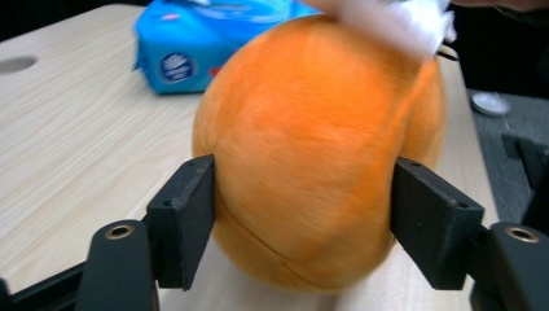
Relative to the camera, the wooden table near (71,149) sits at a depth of 22.8 cm.
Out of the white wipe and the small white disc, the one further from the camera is the small white disc.
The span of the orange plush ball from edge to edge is 7.1 cm.
